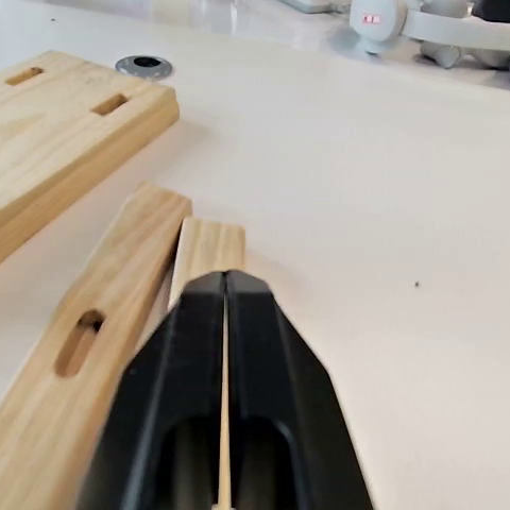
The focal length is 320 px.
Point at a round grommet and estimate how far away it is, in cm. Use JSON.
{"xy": [143, 66], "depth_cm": 32.7}
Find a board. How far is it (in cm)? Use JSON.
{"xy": [35, 133], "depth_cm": 21.1}
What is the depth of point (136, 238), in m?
0.167
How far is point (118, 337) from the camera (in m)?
0.134
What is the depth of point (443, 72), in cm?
36.9
